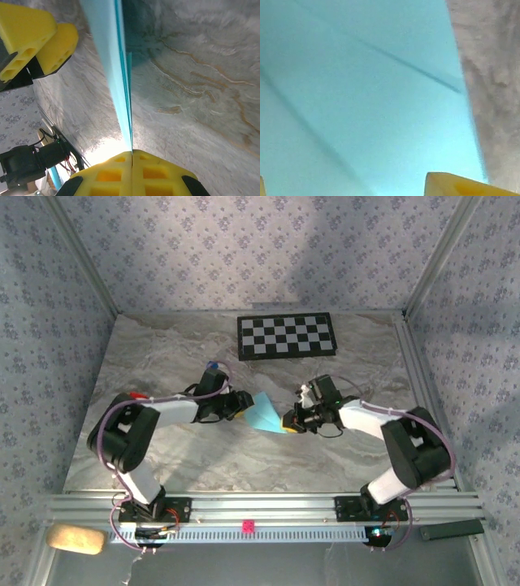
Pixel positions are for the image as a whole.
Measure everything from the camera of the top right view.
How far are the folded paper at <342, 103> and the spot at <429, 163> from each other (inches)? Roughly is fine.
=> About 3 inches
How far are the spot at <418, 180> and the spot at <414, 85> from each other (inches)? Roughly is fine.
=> About 2 inches
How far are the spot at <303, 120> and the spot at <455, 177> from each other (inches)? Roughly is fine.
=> About 2 inches
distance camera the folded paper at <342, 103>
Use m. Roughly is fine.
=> About 0.13 meters
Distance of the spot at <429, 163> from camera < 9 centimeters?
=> No
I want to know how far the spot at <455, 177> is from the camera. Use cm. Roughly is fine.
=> About 9 centimeters
